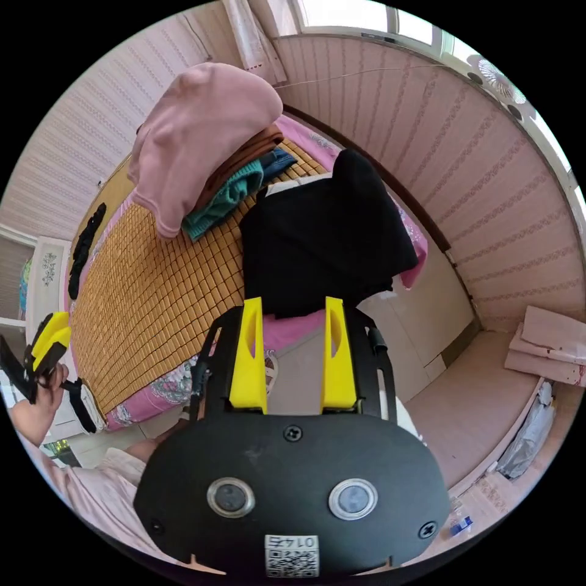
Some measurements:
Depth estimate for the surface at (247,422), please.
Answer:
Its depth is about 0.046 metres.
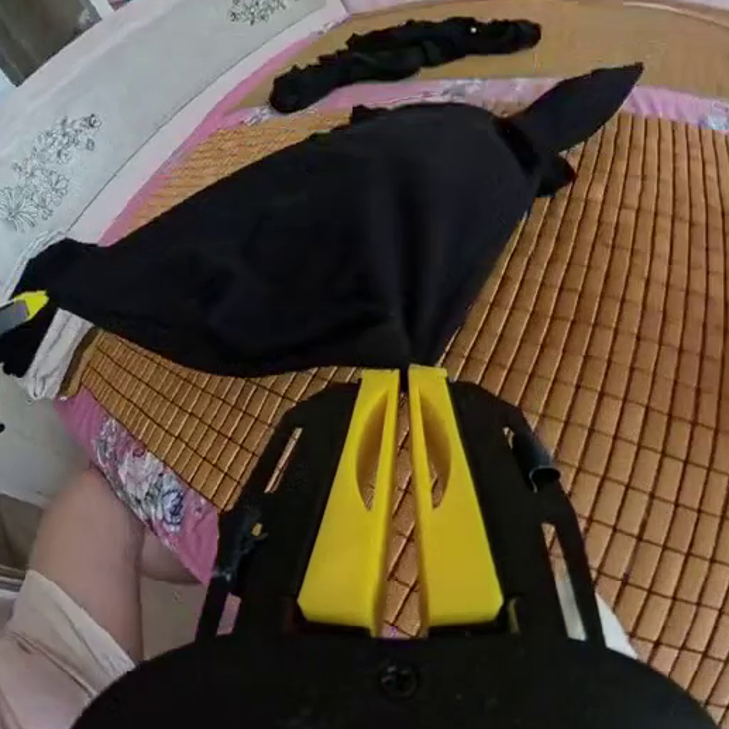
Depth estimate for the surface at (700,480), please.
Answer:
Its depth is about 0.270 metres.
